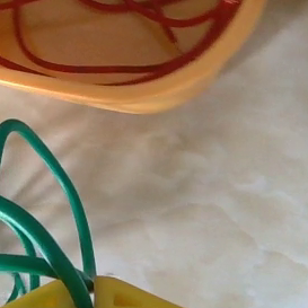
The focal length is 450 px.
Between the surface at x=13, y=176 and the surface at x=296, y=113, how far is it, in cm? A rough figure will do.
roughly 14 cm
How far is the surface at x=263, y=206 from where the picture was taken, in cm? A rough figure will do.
roughly 20 cm
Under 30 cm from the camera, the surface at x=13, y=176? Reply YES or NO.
YES
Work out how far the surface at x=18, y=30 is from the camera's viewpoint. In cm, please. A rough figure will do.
roughly 22 cm
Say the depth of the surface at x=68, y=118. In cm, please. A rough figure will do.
roughly 22 cm
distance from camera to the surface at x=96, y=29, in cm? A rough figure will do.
roughly 22 cm
